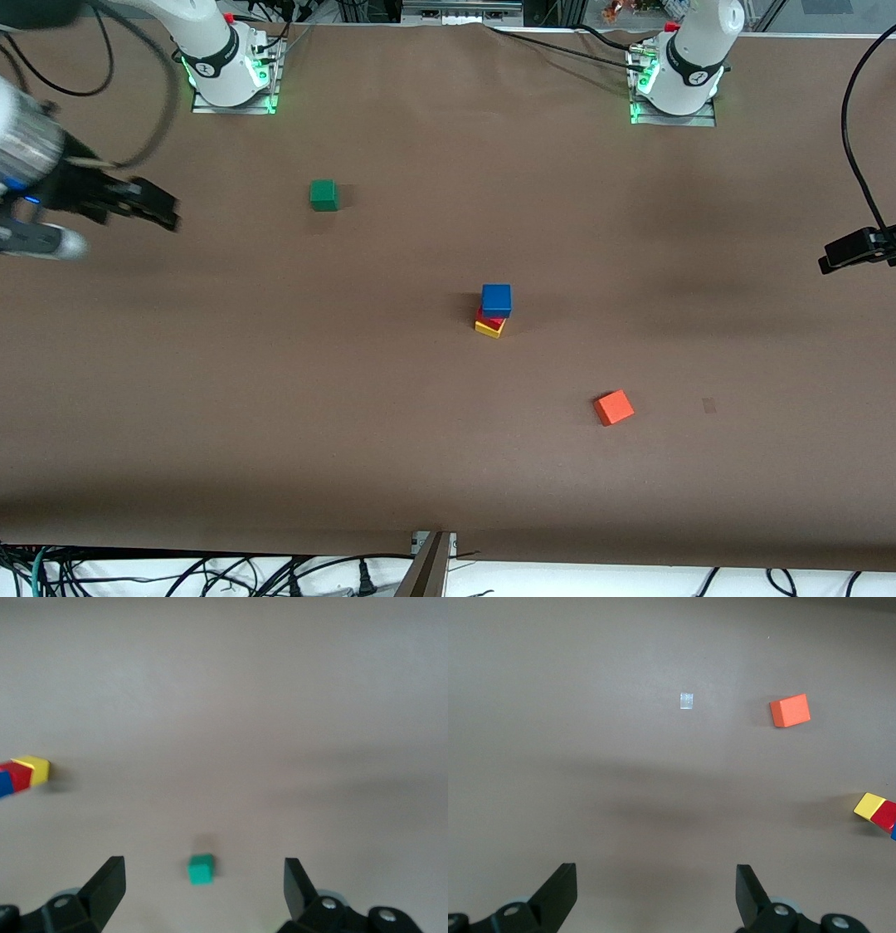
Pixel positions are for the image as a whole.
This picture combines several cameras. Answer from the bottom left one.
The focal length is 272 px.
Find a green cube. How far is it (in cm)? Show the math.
Position in the image: (200, 868)
Opposite edges: (200, 854), (200, 884)
Size in the image = 884 - 854 = 30 px
Physical size ~ 6.8 cm
Distance from the camera = focal length * physical size / size in the image = 272 * 6.8 / 30 = 61.7 cm
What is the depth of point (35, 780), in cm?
59.2
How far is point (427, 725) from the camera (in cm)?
55.3
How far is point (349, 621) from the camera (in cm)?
51.9
